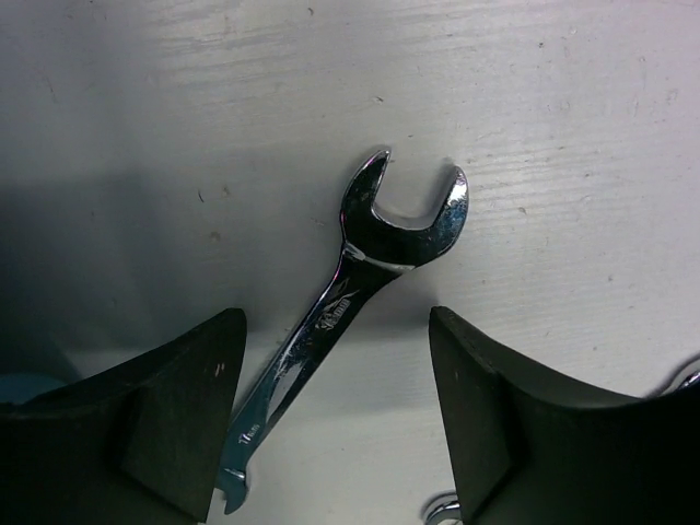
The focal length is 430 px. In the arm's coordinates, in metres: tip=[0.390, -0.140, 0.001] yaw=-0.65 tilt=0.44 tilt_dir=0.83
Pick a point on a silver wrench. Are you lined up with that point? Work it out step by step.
Silver wrench: at (350, 317)
Going straight down, the gripper lands at: (336, 315)
Gap right in the picture ≈ 0.005 m
Gap up in the picture ≈ 0.002 m
Picture right, in the arm's axes = (cos(yaw), sin(yaw)) = (cos(-0.65), sin(-0.65)) = (0.796, -0.605)
Picture up, in the arm's axes = (-sin(yaw), cos(yaw)) = (0.605, 0.796)
Move = gap right * picture right + gap up * picture up = 0.005 * (0.796, -0.605) + 0.002 * (0.605, 0.796) = (0.005, -0.001) m
New position = tip + move = (0.390, -0.140) + (0.005, -0.001) = (0.395, -0.141) m
Length of the move = sqrt(0.005^2 + (-0.001)^2) = 0.005 m
Lined up (within 0.02 m)? 0.005 < 0.02, so yes
